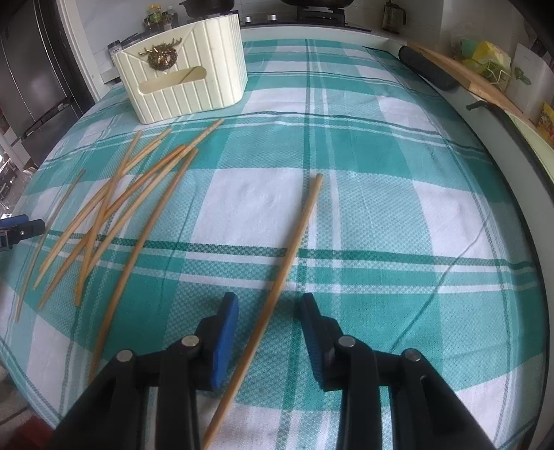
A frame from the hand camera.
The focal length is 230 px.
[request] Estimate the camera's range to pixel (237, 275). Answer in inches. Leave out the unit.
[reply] 5.4
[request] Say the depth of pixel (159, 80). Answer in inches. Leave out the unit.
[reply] 8.4
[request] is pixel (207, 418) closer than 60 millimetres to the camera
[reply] no
